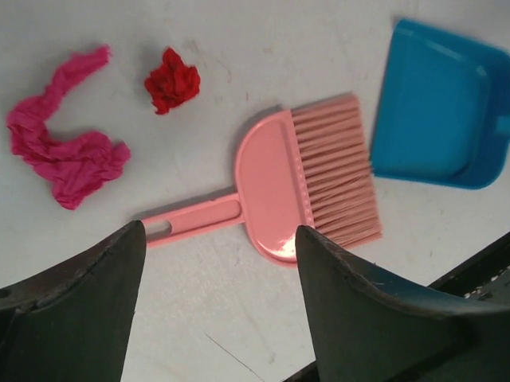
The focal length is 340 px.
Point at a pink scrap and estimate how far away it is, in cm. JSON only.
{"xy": [77, 163], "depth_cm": 21.8}
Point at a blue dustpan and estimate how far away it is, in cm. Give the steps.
Location: (449, 126)
Opposite edges: (457, 186), (483, 44)
Span in pixels = √((483 - 457)² + (186 - 44)²) = 144 px
Real span ≈ 11.7 cm
Distance from the camera = focal length × real span / span in pixels = 340 × 11.7 / 144 = 27.6 cm
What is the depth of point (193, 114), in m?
0.242
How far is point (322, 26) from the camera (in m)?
0.258
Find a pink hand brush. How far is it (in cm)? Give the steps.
Location: (303, 179)
Opposite edges: (244, 138), (275, 261)
Span in pixels = √((275 - 244)² + (261 - 138)²) = 127 px
Real span ≈ 9.7 cm
Distance from the camera = focal length × real span / span in pixels = 340 × 9.7 / 127 = 26.0 cm
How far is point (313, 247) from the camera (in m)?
0.118
